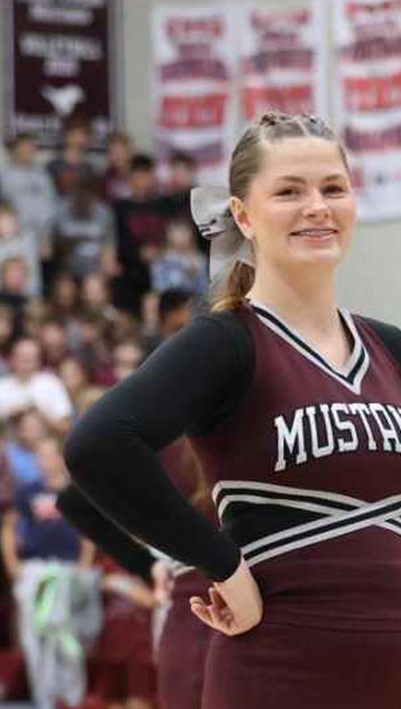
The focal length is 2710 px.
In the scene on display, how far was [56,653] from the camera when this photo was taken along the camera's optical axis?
689 inches

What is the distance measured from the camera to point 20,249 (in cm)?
2055

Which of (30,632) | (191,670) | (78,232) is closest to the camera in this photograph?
(191,670)

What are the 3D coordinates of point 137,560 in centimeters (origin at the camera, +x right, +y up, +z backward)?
(-16, -52, -685)

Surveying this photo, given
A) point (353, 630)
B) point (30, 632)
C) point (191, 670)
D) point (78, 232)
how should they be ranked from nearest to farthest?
point (353, 630) < point (191, 670) < point (30, 632) < point (78, 232)

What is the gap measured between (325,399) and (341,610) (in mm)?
320

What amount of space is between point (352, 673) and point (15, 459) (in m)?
13.6

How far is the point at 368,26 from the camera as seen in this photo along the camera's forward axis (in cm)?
2091

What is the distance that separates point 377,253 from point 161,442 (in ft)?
55.3

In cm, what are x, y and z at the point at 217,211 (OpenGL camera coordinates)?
(3, 24, -447)

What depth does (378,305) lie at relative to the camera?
20.6 meters

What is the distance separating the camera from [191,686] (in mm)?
6947

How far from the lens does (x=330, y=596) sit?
3.98 meters

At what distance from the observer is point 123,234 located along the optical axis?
21.0 meters

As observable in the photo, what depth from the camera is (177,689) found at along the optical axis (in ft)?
23.0

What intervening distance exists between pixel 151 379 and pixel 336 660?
19.5 inches

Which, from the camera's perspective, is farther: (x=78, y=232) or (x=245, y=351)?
(x=78, y=232)

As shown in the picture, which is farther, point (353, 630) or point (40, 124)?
point (40, 124)

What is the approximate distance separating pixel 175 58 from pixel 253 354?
18.8 metres

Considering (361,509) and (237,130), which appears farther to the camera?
(237,130)

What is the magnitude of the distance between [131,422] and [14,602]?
13.9m

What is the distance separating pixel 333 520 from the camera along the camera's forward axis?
4.02 m

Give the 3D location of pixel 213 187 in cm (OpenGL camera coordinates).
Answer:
(2, 28, -456)
